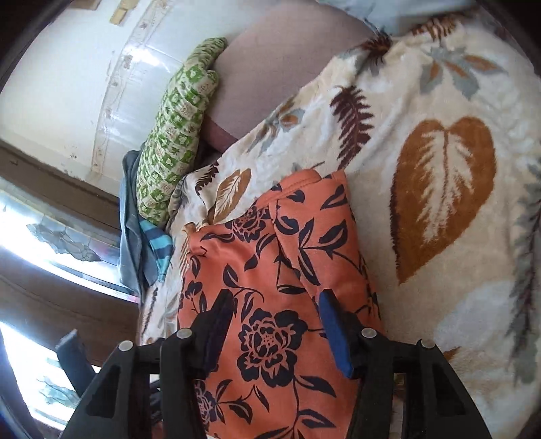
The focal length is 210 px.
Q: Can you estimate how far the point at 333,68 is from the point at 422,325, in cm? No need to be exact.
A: About 37cm, straight-line.
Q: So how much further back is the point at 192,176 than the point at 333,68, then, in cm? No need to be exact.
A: Roughly 25cm.
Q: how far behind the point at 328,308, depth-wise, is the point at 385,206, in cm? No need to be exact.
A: Just about 7cm.
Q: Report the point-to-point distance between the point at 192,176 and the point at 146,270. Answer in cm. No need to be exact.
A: ~39cm
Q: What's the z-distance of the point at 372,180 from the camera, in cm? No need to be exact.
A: Somewhere near 19cm.
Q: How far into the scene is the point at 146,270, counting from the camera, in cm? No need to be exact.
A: About 63cm.
